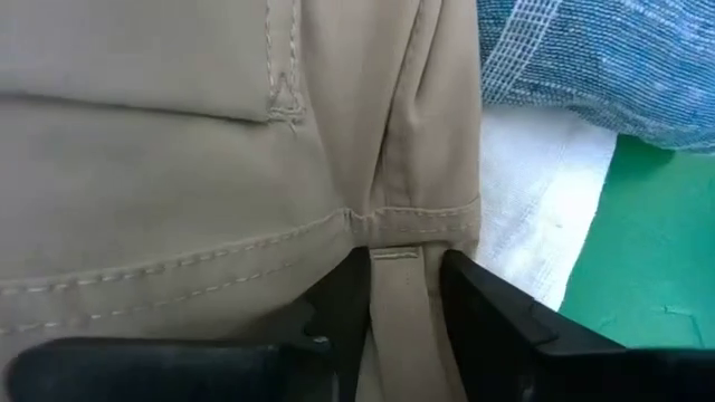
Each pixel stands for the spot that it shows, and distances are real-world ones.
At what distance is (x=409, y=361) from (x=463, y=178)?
0.052 metres

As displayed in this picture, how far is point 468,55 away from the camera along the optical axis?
0.332 ft

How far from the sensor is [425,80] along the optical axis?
100 mm

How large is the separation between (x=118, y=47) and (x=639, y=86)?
13.9cm

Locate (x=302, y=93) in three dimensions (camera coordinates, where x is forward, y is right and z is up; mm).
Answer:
(95, -15, 29)

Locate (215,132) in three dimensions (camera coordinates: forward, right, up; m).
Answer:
(0.086, -0.035, 0.017)

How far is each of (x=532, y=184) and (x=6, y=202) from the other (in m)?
0.134

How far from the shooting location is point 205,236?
8.6cm

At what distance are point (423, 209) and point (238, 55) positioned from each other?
6.2cm

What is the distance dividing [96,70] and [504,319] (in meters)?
0.097

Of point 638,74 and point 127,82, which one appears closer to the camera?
point 127,82

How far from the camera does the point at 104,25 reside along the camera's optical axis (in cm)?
7.8

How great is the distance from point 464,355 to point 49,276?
91 mm

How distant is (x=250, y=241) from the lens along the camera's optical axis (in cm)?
9.0

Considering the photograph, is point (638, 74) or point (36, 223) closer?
point (36, 223)

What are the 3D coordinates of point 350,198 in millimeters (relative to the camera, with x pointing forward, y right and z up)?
(101, -3, 2)

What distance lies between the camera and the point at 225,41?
0.086 metres

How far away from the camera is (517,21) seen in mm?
101

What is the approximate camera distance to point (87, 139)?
0.078 metres

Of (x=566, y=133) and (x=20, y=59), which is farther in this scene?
(x=566, y=133)

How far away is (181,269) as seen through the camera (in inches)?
3.29
